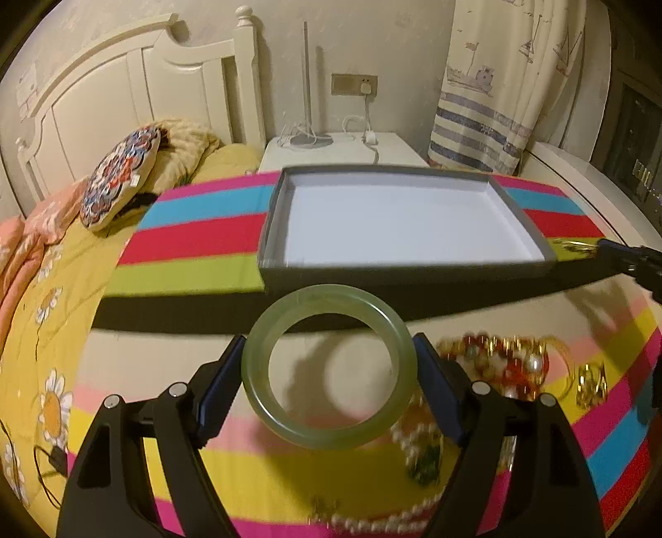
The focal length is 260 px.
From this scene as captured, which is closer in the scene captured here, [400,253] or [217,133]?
[400,253]

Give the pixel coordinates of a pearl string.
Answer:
(384,524)

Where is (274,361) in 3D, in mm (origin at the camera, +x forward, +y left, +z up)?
(167, 39, -62)

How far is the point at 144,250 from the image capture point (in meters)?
0.25

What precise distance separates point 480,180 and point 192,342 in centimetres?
39.6

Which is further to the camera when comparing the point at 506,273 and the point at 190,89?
the point at 190,89

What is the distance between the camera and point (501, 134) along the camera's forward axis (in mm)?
540

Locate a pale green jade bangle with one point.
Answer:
(389,326)

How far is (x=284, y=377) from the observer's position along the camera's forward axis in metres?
0.16

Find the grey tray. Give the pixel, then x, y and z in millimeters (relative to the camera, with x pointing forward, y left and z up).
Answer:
(406, 271), at (189, -58, 1)

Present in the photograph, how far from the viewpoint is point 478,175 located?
300 millimetres

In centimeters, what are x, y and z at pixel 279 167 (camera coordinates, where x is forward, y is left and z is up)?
(69.1, 15.0, 30.6)

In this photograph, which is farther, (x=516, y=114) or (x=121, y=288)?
(x=516, y=114)

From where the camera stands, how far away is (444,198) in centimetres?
30.2

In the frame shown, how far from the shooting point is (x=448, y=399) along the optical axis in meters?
0.07

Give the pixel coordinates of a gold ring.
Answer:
(589,380)

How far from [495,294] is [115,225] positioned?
0.91m

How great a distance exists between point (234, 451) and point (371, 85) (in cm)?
108.3

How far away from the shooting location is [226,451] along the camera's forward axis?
12.3cm

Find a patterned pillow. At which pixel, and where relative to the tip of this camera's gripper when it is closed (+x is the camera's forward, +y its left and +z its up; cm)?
(120,177), offset (34.4, 56.2, 28.9)

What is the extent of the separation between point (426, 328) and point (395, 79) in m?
1.00

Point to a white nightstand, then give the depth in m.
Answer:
(339, 152), 0.755 m

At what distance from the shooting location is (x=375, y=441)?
0.13 meters
